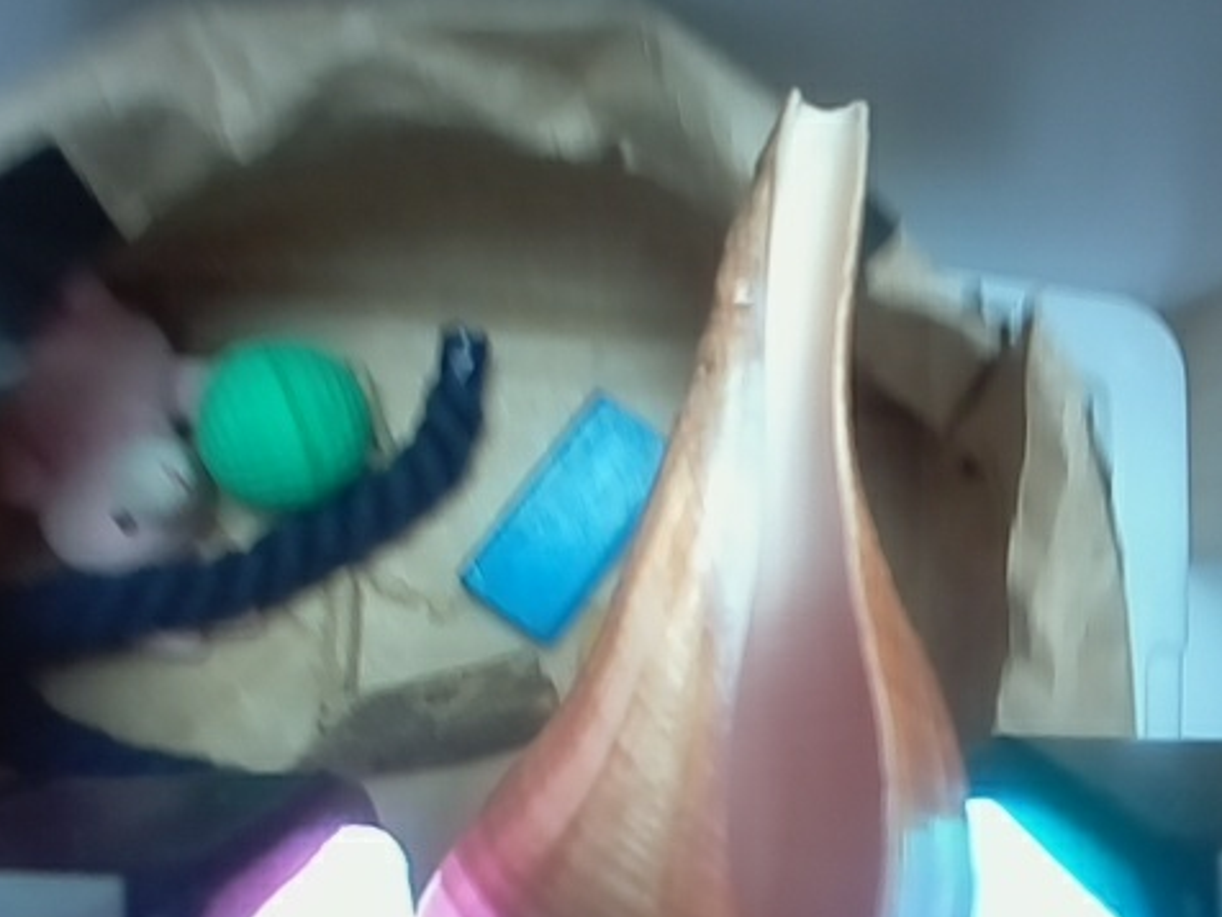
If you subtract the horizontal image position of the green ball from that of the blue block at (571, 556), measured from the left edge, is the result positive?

yes

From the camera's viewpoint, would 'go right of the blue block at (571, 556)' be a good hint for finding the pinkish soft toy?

no

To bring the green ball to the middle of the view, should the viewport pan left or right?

left

